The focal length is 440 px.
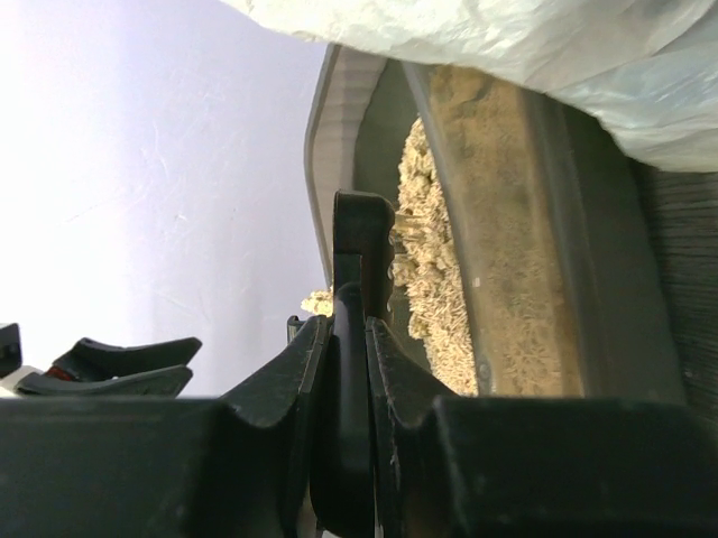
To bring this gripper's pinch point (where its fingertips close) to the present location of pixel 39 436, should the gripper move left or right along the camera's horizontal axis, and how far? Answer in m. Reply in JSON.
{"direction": "left", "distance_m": 0.021}

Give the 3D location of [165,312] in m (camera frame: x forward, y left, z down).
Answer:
(0.736, 0.314, 0.064)

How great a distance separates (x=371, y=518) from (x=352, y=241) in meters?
0.115

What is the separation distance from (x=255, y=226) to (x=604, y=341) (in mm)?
665

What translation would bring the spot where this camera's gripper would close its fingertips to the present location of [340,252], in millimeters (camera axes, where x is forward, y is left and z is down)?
(31, 3, -27)

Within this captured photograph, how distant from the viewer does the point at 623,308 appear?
16.1cm

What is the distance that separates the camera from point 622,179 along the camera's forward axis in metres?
0.185

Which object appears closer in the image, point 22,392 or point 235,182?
point 22,392

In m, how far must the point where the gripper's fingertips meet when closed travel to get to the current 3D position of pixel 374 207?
0.059

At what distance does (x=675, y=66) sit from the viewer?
11.8cm

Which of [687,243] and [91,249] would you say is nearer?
[687,243]

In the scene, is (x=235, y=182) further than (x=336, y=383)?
Yes

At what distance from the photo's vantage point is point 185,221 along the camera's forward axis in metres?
0.728

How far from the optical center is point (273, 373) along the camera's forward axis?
3.72 inches

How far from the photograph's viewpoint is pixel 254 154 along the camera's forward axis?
0.744 metres

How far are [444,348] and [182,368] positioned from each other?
21.8 centimetres

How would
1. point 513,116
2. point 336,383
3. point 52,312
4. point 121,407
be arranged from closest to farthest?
point 121,407 → point 336,383 → point 513,116 → point 52,312

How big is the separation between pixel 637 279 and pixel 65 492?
0.635 ft

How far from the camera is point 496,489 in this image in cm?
3.0

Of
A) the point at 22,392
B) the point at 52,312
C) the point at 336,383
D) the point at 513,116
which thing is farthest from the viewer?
the point at 52,312

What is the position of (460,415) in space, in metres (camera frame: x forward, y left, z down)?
(0.034, -0.008, 0.011)

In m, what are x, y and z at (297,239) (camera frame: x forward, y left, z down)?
(0.776, 0.097, -0.061)

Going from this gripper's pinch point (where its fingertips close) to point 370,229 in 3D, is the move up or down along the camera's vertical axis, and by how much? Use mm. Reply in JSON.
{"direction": "up", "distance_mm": 36}

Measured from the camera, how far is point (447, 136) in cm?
17.6

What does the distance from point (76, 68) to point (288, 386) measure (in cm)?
78.4

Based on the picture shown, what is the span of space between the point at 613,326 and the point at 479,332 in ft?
0.151

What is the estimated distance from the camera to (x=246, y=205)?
749mm
